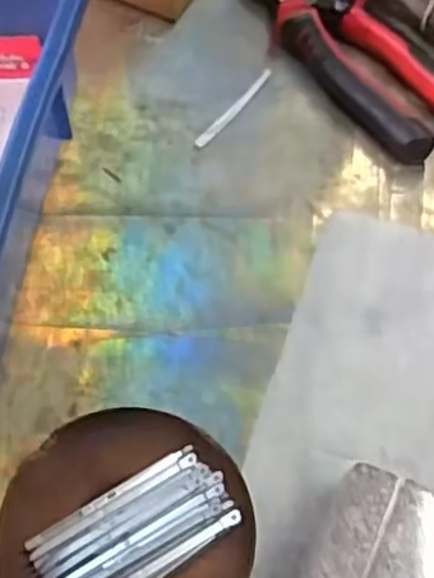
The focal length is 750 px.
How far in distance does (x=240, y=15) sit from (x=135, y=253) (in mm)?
193

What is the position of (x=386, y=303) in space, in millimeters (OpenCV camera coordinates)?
(89, 8, 403)

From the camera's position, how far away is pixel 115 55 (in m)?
0.495

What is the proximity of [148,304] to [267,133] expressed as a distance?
0.137m

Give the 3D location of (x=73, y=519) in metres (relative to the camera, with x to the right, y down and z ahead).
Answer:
(-0.067, 0.109, 0.339)

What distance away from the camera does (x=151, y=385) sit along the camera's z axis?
15.19 inches

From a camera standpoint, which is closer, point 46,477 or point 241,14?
point 46,477

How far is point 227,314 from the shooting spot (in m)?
0.407

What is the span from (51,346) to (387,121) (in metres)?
0.231

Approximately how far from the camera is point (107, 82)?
1.596 feet

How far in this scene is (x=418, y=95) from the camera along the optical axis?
0.473 m

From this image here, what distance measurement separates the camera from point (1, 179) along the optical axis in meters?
0.356

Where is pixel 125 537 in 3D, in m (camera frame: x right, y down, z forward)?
(-0.042, 0.115, 0.333)

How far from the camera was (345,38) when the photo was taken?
490 millimetres

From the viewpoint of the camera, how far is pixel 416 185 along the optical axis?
0.443 m

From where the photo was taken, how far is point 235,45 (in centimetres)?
50.3

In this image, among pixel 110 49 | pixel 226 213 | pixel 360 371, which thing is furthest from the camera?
pixel 110 49

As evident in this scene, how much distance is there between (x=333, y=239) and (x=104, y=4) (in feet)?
0.761

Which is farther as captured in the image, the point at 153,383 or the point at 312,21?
the point at 312,21

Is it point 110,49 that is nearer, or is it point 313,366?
point 313,366

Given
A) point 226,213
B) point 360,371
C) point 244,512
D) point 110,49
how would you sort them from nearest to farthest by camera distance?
point 244,512
point 360,371
point 226,213
point 110,49

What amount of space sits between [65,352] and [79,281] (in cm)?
4.4

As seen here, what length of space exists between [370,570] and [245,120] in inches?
11.20
